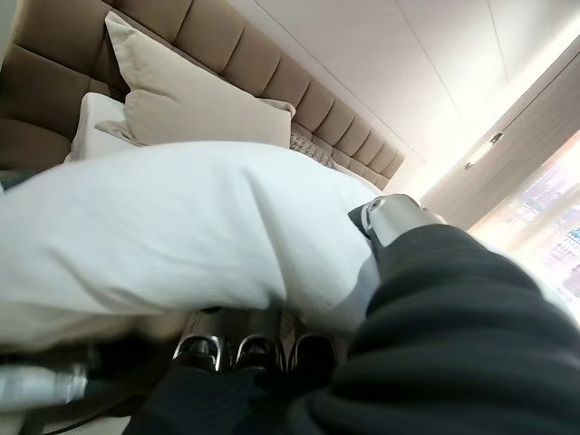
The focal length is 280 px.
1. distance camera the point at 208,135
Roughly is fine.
34 in
